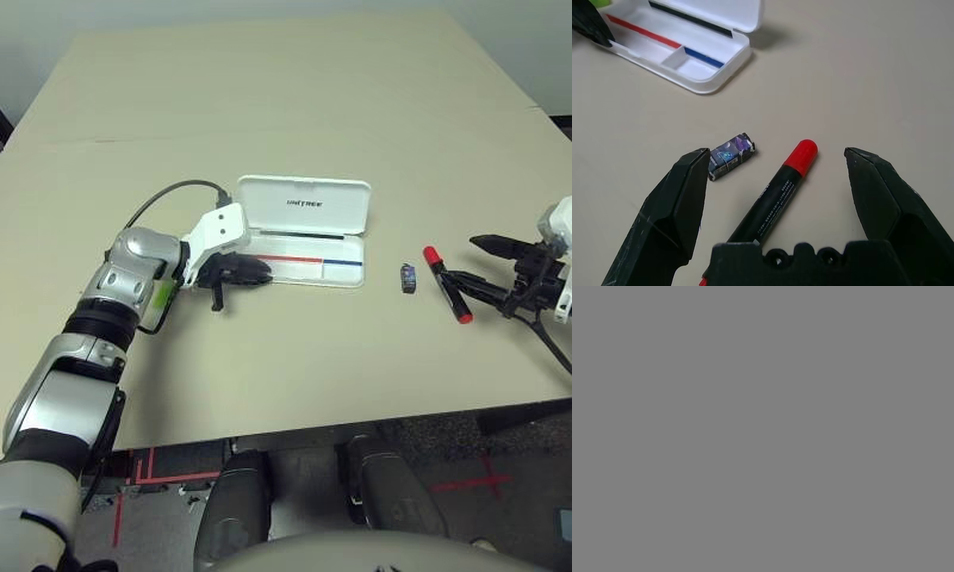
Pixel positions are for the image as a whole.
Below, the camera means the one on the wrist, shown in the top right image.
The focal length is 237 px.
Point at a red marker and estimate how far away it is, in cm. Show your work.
Position in the image: (775, 196)
Edge pixels: (766, 188), (787, 203)
Size in pixels = √((787 - 766)² + (203 - 188)²) = 26 px
True size ≈ 1.7 cm
Depth = focal length · true size / size in pixels = 237 · 1.7 / 26 = 15.5 cm
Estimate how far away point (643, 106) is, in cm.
20.8
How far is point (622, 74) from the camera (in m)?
0.233
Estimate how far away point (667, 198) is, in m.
0.081
